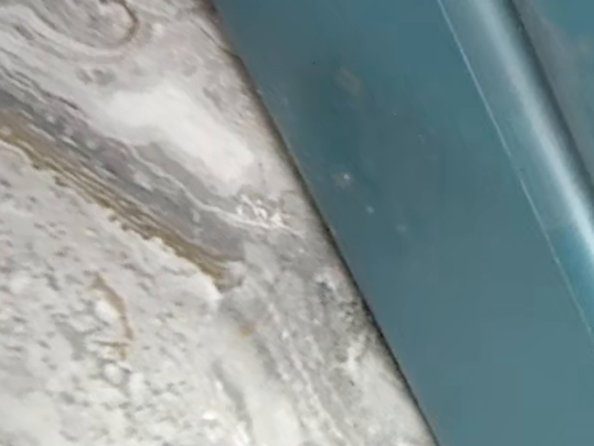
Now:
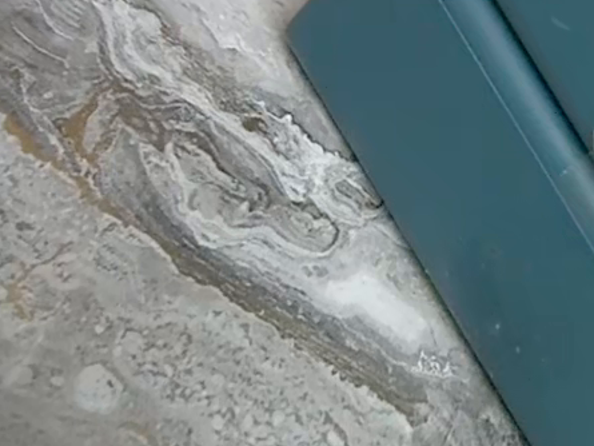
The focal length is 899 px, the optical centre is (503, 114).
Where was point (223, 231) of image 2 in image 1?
out of view
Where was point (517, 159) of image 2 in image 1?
out of view
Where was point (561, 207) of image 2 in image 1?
[449, 40]
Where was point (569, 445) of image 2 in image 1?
[421, 327]
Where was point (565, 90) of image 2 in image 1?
out of view
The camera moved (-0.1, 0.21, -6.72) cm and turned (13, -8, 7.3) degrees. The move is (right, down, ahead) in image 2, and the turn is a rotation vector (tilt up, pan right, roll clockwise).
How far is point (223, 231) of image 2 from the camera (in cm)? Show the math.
In image 1: out of view, so can't triangulate
Estimated depth ~ 24.0 cm
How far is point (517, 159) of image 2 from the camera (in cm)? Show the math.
In image 1: out of view, so can't triangulate
Estimated depth ~ 23.3 cm
